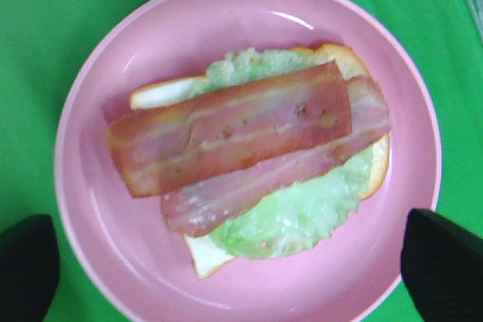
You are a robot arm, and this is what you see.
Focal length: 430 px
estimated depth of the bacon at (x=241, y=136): 9 in
